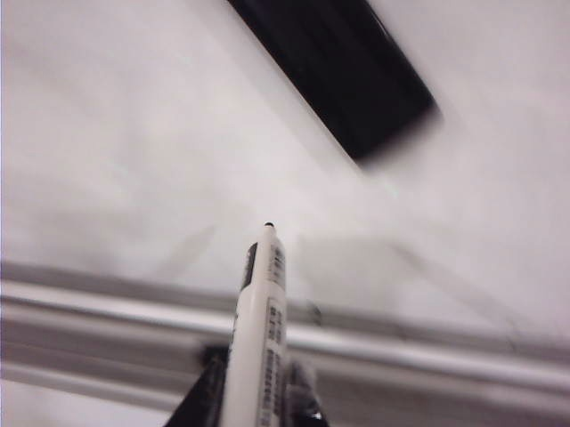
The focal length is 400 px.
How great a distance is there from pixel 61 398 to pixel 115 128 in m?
0.191

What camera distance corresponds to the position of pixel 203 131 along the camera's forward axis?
25.2 cm

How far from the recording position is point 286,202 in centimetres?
26.3

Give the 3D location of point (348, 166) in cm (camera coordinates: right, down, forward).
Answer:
(3.5, -2.7, 24.3)

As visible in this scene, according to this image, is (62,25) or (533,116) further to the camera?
(62,25)

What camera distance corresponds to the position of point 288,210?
0.266m

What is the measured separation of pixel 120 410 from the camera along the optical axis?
273 millimetres

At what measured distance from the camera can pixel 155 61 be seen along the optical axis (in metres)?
0.238

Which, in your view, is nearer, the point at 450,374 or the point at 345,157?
the point at 345,157

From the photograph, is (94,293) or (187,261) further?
(94,293)

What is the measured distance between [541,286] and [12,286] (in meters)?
0.403

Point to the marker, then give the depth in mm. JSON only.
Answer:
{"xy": [260, 311], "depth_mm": 109}

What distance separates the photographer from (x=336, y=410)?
0.266 meters

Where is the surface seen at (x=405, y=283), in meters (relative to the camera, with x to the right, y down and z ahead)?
(0.077, 0.048, 0.272)

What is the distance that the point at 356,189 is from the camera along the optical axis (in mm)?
249

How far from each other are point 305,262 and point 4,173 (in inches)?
9.05

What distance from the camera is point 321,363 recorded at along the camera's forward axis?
0.298 m

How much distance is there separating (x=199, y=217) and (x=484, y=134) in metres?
0.185
